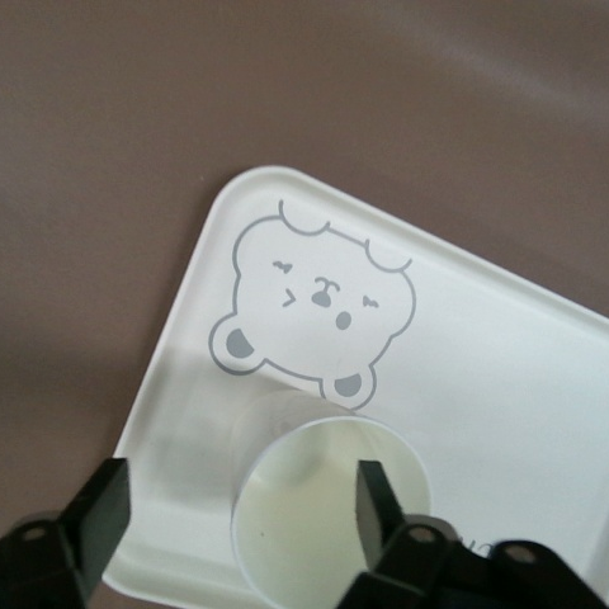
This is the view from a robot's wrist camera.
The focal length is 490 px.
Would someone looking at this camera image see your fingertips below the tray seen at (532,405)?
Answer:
Yes.
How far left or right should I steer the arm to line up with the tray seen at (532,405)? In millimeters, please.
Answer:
Laterally, the tray seen at (532,405) lies away from the gripper tips by 159 millimeters to the right.
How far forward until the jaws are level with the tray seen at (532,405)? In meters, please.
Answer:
Ignoring sideways offset, the tray seen at (532,405) is ahead of the fingertips along the gripper's pointing direction by 0.118 meters.
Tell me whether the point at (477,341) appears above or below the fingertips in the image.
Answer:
The point at (477,341) appears above the fingertips in the image.
